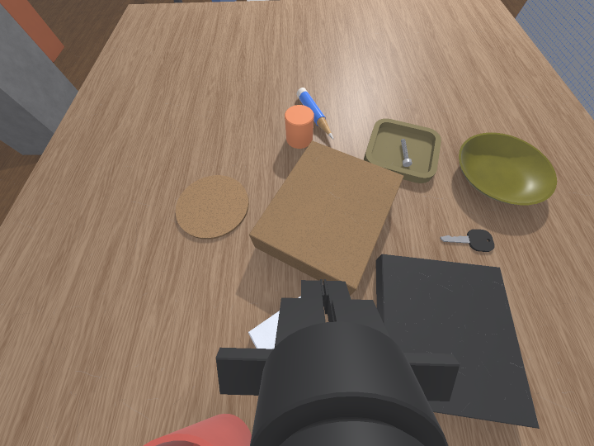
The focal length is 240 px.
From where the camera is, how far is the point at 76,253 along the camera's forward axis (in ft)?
0.946

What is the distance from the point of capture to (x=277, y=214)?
26.2cm

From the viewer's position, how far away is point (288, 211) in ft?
0.863

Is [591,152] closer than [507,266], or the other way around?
[507,266]

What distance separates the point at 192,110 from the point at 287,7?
1.177ft

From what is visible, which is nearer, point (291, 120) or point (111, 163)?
point (291, 120)

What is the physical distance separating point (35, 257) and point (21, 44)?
67.24 inches

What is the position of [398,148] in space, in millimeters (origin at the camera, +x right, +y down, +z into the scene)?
(146, -108, 348)

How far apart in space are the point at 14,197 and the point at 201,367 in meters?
1.937

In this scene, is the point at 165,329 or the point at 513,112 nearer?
the point at 165,329

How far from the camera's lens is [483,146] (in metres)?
0.337

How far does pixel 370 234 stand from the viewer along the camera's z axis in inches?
9.85

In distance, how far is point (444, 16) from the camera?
1.663 feet

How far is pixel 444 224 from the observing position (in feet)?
0.976

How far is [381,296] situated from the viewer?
0.243 meters

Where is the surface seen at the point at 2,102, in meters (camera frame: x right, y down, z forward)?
(-1.453, -0.593, 1.194)

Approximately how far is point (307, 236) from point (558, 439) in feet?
0.908

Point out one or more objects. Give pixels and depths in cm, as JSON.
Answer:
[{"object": "bolt", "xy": [406, 161], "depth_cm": 32.4}, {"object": "box", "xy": [327, 215], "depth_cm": 26.1}, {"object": "coaster", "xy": [212, 206], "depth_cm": 30.9}, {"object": "marker", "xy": [318, 115], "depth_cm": 36.1}, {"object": "cylinder", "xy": [299, 125], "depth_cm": 31.6}, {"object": "key", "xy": [473, 239], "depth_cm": 28.5}]
